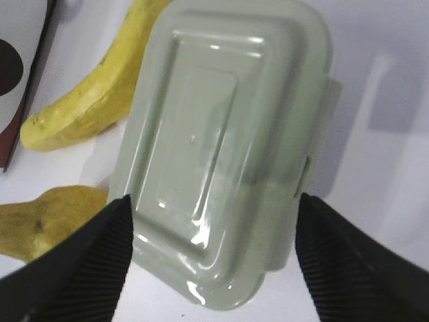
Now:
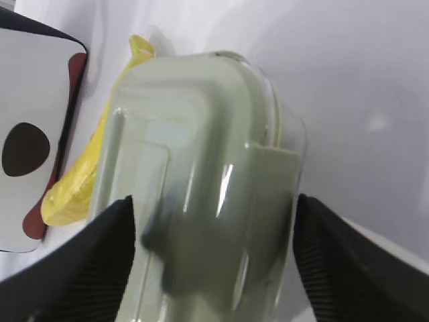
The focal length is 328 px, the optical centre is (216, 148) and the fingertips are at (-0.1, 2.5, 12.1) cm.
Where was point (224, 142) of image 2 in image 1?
[300, 72]
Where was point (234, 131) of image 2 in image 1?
[308, 63]
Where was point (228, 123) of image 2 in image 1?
[303, 57]
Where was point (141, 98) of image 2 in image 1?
[203, 26]
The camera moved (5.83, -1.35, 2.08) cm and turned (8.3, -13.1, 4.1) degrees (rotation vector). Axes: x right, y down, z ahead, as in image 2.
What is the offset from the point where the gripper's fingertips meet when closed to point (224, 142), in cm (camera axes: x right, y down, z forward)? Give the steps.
Same point in image 1: (300, 72)
Lens distortion: small
Without the rotation = (300, 72) rotated by (-8.3, 13.1, -4.1) degrees = (379, 108)
Shift in x = 379 - 224 = 155 px
Pixels from centre = 379 - 216 = 163 px
Depth = (focal length * move right - pixels from centre * move ahead) / shift = (328 * 5.83 - 163 * 2.08) / 155 = (1912.24 - 339.04) / 155 = 1573.2 / 155 = 10.1 cm
Right of the camera = (x - centre x) * depth / focal length = (224 - 216) * 10.1 / 328 = 0.2 cm
Down from the camera = (y - centre y) * depth / focal length = (142 - 148) * 10.1 / 328 = -0.2 cm
Offset = (right, down, depth) - fingertips = (0.2, -0.2, 10.1) - (-0.1, 2.5, 12.1) = (0.3, -2.7, -2.0) cm
Between the fingers? no
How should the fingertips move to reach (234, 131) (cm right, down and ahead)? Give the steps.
Same point in image 1: (308, 63)
Lens distortion: small
Without the rotation = (308, 63) rotated by (-8.3, 13.1, -4.1) degrees = (387, 97)
Shift in x = 387 - 234 = 153 px
Pixels from centre = 387 - 216 = 171 px
Depth = (focal length * move right - pixels from centre * move ahead) / shift = (328 * 5.83 - 171 * 2.08) / 153 = (1912.24 - 355.68) / 153 = 1556.56 / 153 = 10.2 cm
Right of the camera = (x - centre x) * depth / focal length = (234 - 216) * 10.2 / 328 = 0.6 cm
Down from the camera = (y - centre y) * depth / focal length = (131 - 148) * 10.2 / 328 = -0.5 cm
Offset = (right, down, depth) - fingertips = (0.6, -0.5, 10.2) - (-0.1, 2.5, 12.1) = (0.7, -3.0, -1.9) cm
Between the fingers? no
